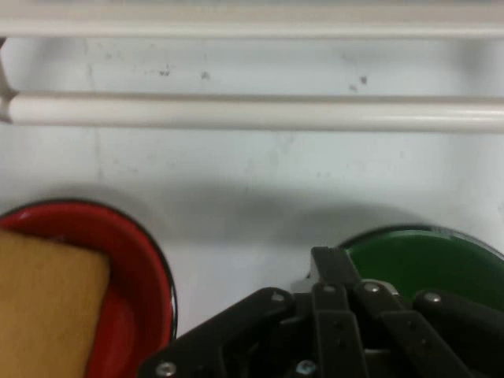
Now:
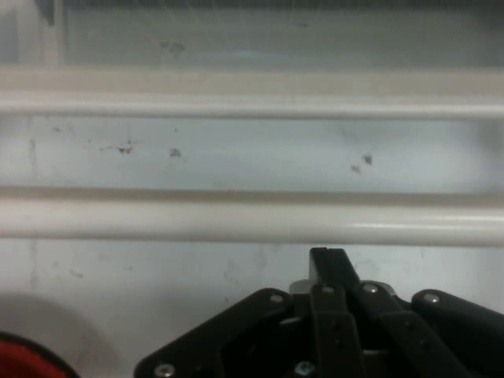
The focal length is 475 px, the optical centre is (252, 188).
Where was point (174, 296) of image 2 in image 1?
[206, 183]
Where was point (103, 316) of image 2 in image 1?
[153, 197]
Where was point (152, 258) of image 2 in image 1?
[188, 155]
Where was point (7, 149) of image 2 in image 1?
[71, 69]
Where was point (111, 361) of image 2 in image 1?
[160, 228]
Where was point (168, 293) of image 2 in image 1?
[202, 180]
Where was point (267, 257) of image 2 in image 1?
[277, 154]
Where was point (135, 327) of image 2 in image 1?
[178, 204]
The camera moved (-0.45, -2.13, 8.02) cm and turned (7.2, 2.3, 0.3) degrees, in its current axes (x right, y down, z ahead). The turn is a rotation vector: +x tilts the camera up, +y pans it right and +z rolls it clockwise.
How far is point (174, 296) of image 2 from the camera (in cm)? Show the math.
Same point in image 1: (206, 183)
Lens distortion: small
Corrected for the turn = (206, 183) rotated by (-7.2, -2.3, -0.3) degrees = (186, 243)
Shift in y = 243 - 296 = -53 px
Pixels from centre = 243 - 188 = 55 px
Depth = (focal length * move down - pixels from centre * move ahead) / shift = (475 * (-2.13) - 55 * 8.02) / (-53) = (-1011.75 - 441.1) / (-53) = -1452.85 / (-53) = 27.4 cm
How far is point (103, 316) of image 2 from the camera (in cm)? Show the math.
Same point in image 1: (153, 197)
Lens distortion: small
Corrected for the turn = (153, 197) rotated by (-7.2, -2.3, -0.3) degrees = (132, 258)
Shift in y = 258 - 316 = -58 px
Pixels from centre = 258 - 188 = 70 px
Depth = (focal length * move down - pixels from centre * move ahead) / shift = (475 * (-2.13) - 70 * 8.02) / (-58) = (-1011.75 - 561.4) / (-58) = -1573.15 / (-58) = 27.1 cm
